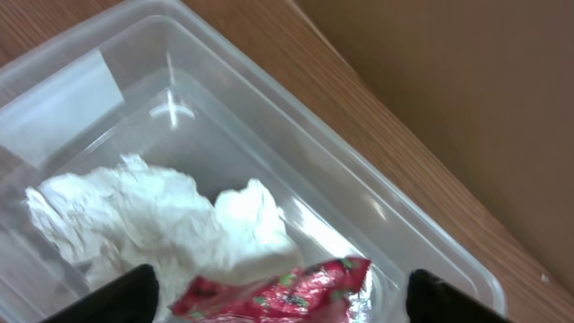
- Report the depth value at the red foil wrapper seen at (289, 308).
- Approx. 20.8 cm
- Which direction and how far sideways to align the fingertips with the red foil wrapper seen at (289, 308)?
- Right by 0.5 cm
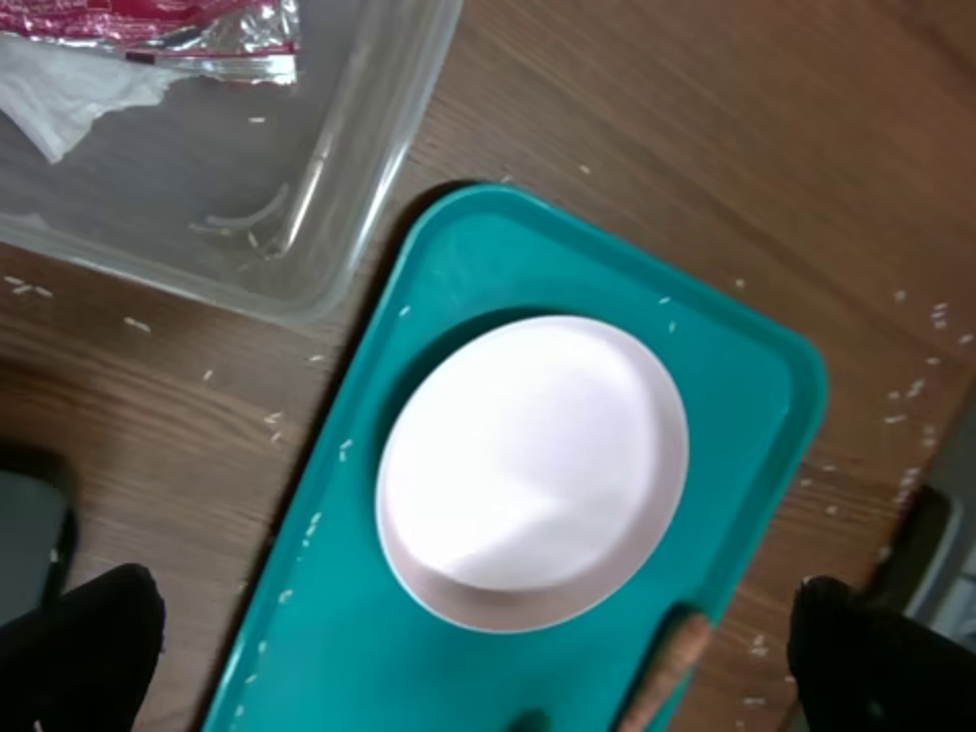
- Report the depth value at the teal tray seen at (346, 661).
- Approx. 37.5 cm
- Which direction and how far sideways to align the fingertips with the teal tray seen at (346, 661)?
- Left by 7.5 cm
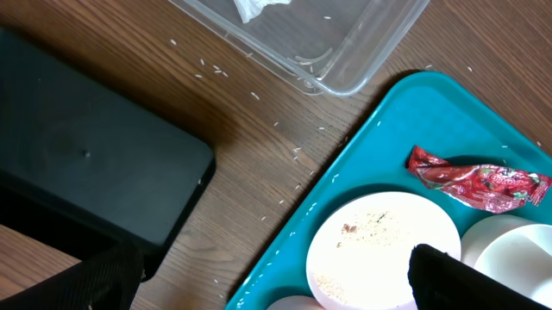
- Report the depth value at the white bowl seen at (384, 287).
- Approx. 36.1 cm
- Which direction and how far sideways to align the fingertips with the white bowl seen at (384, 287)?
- Right by 13.9 cm
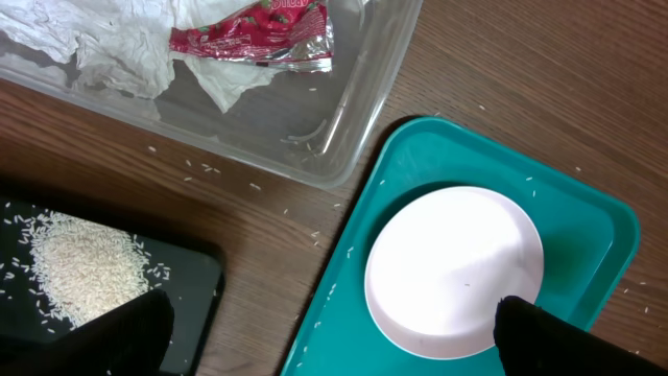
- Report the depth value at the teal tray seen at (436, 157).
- Approx. 33.3 cm
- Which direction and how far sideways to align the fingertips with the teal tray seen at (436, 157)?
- Right by 10.0 cm
